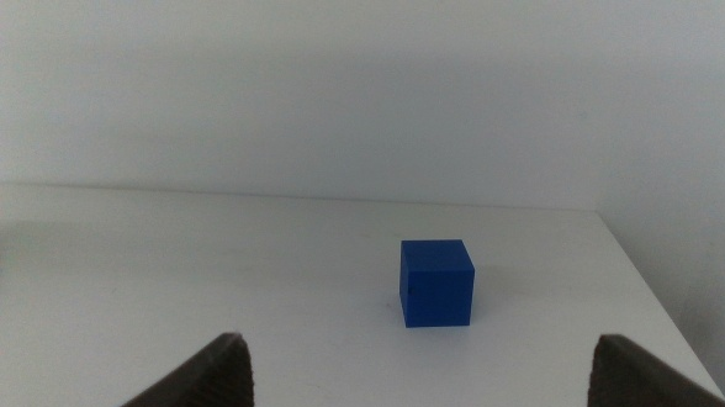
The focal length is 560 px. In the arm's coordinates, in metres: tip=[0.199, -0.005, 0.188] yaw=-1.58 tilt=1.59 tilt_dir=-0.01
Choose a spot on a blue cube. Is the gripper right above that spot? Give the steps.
Blue cube: pixel (437, 283)
Going straight down, the gripper lands: below the picture
Error right in the picture: about 0.025 m
Error up in the picture: about 0.275 m
Picture right, in the arm's axes = (cos(yaw), sin(yaw)) = (cos(-1.58), sin(-1.58)) = (-0.009, -1.000)
Picture up, in the arm's axes = (-sin(yaw), cos(yaw)) = (1.000, -0.009)
Move = error right * picture right + error up * picture up = 0.025 * (-0.009, -1.000) + 0.275 * (1.000, -0.009) = (0.275, -0.027) m
Goal = tip + move = (0.199, -0.005) + (0.275, -0.027) = (0.474, -0.032) m
Distance to move = sqrt(0.275^2 + (-0.027)^2) = 0.276 m
Lined up (within 0.02 m)? 0.276 >= 0.02, so no
